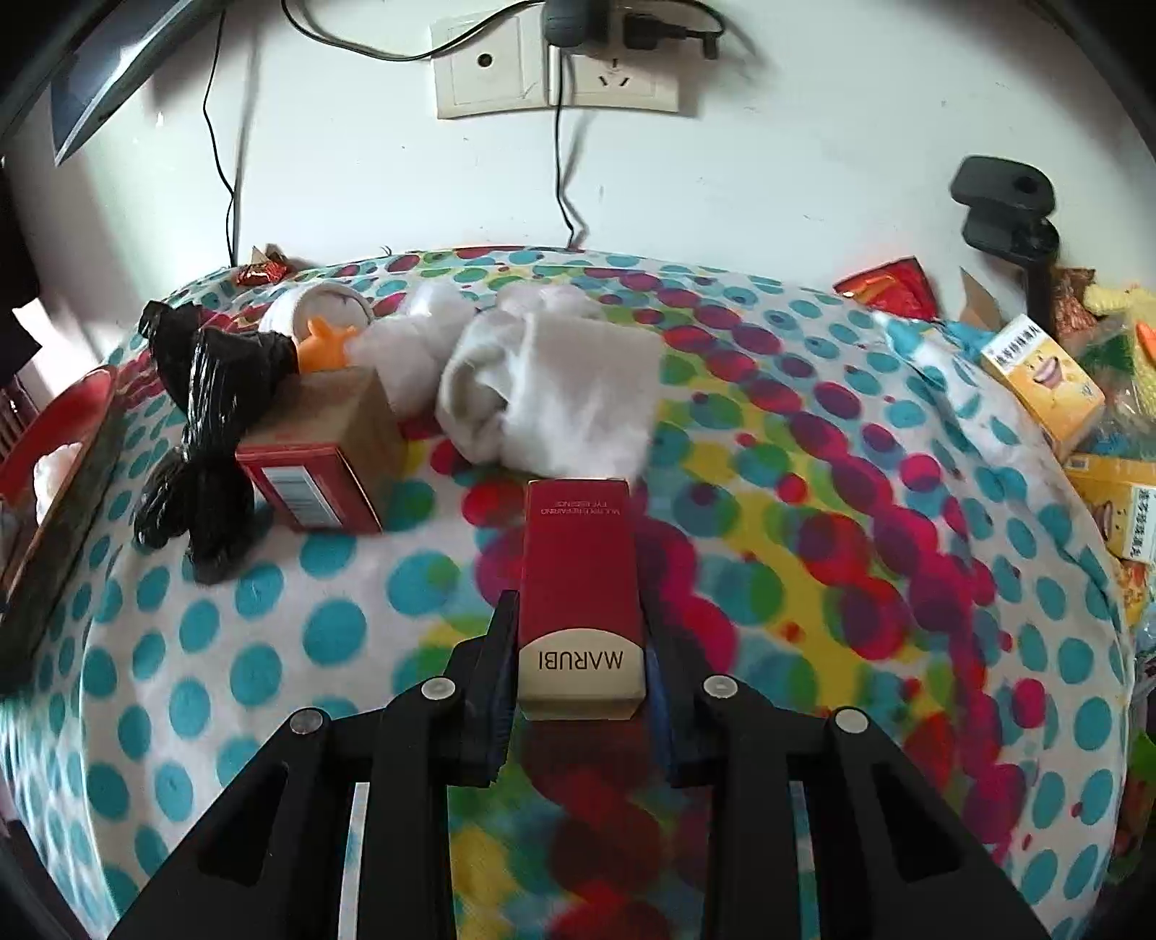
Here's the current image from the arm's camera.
Answer right or left: where is the orange toy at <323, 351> relative to the brown-red box at <579, 612> in the photo? -> left
The brown-red box at <579, 612> is the target. Does the orange toy need to go farther from the camera or closer to it to reach it? Answer with one word. -> closer
For reaching the brown-red box at <579, 612>, does the orange toy go up or down in the picture? -> down
In this gripper camera view, is the brown-red box at <579, 612> narrow enough to fit between fingers that open to 5.3 centimeters? (yes/no) -> Yes
